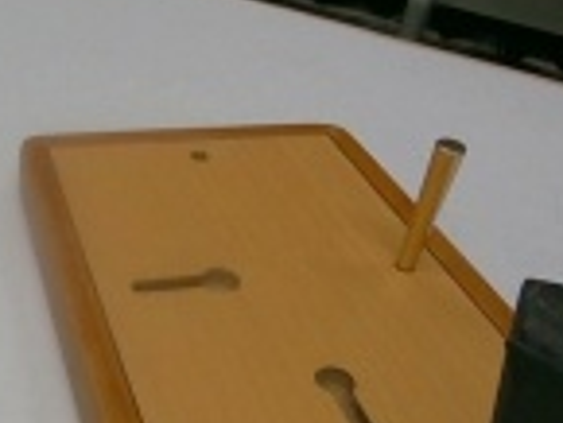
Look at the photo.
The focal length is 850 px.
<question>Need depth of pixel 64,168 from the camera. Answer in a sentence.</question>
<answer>Seen from the camera, pixel 64,168 lies at a depth of 10.5 inches.</answer>
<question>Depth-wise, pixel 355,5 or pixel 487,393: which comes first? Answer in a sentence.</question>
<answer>Looking at pixel 355,5 and pixel 487,393, what sits nearer the lens is pixel 487,393.</answer>
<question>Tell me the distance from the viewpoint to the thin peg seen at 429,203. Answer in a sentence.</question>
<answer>The thin peg seen at 429,203 lies at roughly 9.7 inches from the camera.</answer>
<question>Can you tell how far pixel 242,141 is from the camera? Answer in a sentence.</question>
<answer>The camera's distance to pixel 242,141 comes out to 12.0 inches.</answer>
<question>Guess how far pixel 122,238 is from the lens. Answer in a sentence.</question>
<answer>The scene depth at pixel 122,238 is 9.6 inches.</answer>
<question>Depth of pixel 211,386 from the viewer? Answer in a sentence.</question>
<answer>Pixel 211,386 is at a depth of 7.9 inches.</answer>
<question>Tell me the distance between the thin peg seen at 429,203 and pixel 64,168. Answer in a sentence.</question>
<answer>Going straight from the thin peg seen at 429,203 to pixel 64,168 covers 4.4 inches.</answer>
